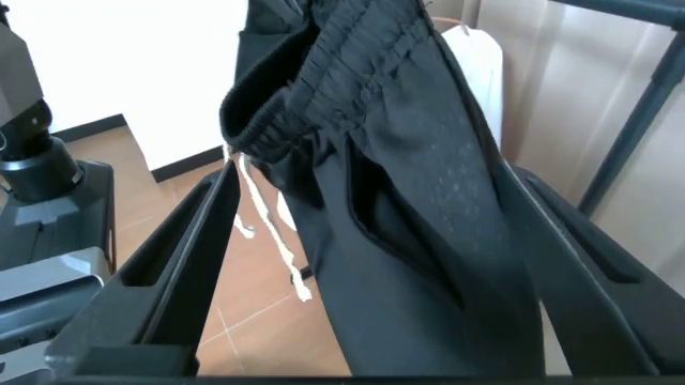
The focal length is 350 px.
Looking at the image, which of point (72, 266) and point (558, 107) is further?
point (558, 107)

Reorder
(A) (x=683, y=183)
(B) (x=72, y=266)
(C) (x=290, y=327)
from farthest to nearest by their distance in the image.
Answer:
(C) (x=290, y=327) > (A) (x=683, y=183) > (B) (x=72, y=266)

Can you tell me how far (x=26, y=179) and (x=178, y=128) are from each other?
5.033 ft

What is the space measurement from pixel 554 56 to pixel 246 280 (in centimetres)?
127.4

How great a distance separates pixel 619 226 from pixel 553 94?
1.016ft

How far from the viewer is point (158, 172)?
188.8 centimetres

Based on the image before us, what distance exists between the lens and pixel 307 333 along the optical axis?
4.153 ft

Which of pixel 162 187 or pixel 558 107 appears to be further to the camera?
pixel 162 187

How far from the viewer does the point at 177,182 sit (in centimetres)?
188.4

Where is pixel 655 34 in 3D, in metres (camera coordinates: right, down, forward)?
(0.499, -0.253, 0.539)

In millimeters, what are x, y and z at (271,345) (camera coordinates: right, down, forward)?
(-253, 549, 1233)

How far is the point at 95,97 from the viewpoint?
6.345 feet

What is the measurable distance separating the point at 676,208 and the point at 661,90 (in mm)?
428

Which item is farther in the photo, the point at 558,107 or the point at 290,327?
the point at 290,327

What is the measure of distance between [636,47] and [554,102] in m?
0.169

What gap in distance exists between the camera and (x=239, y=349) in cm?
122.2

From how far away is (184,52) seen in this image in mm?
1645

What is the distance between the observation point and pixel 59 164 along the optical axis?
1.484 feet

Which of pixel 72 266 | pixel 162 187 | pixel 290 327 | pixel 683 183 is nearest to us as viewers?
pixel 72 266

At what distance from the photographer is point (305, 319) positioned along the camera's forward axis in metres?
1.304

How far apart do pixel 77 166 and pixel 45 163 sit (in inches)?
2.80

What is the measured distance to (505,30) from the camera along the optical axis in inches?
29.42

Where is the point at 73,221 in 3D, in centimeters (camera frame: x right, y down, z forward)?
(-36.8, 3.9, 46.5)
